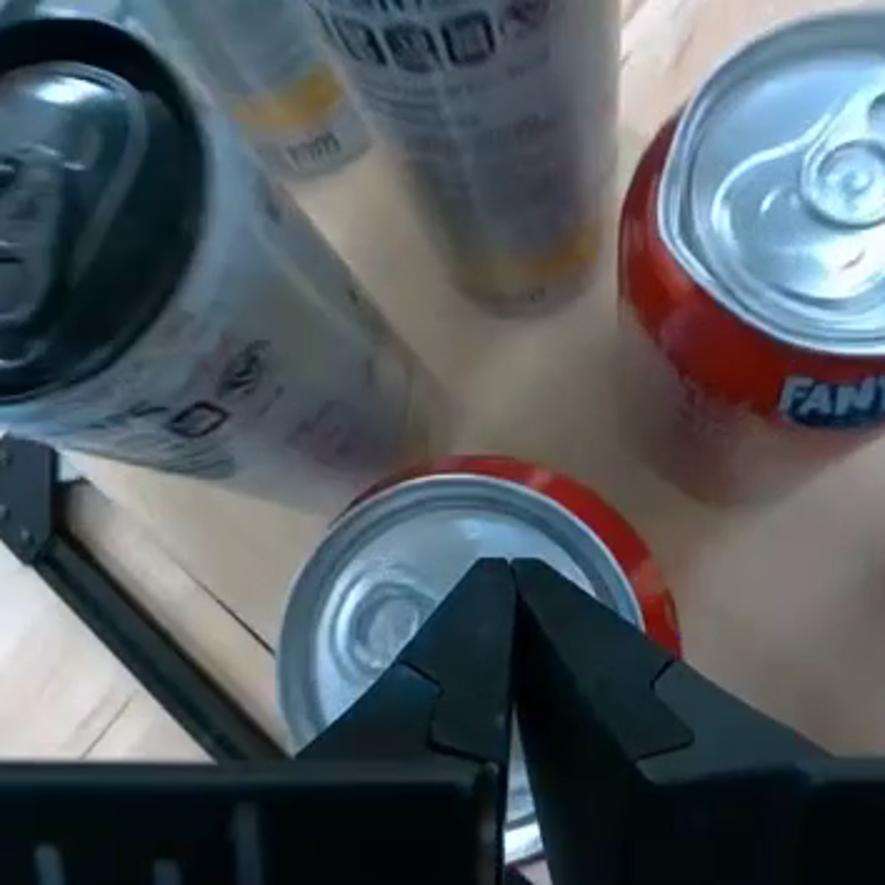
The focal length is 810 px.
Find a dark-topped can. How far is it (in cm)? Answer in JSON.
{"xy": [103, 291], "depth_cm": 9.9}
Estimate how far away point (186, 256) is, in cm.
9.8
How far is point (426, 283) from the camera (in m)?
0.255
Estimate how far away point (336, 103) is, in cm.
24.3
